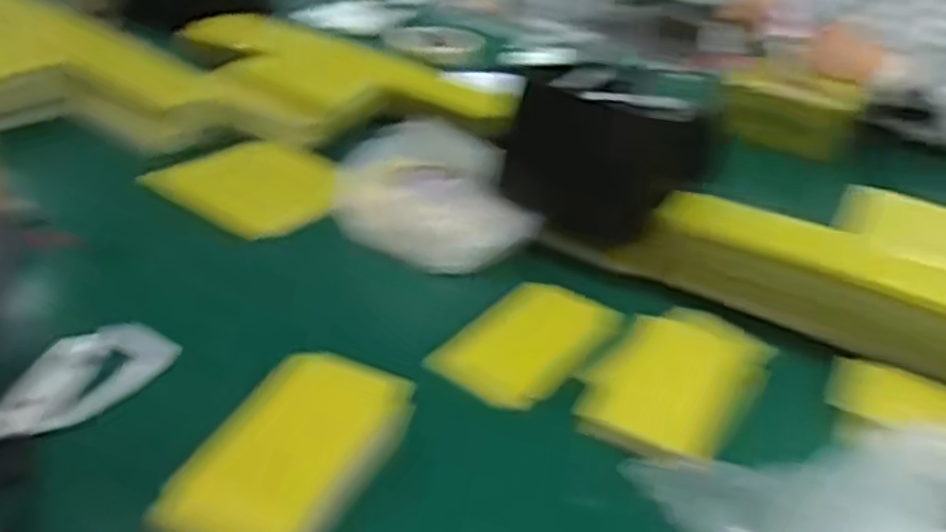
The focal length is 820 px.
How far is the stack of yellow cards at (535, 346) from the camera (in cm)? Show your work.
Edge pixels: (425, 364), (621, 316)
Physical span ≈ 15.4 cm
Apparent span = √((621 - 425)² + (364 - 316)²) = 202 px
Depth = focal length · physical span / apparent span = 820 · 15.4 / 202 = 62.5 cm
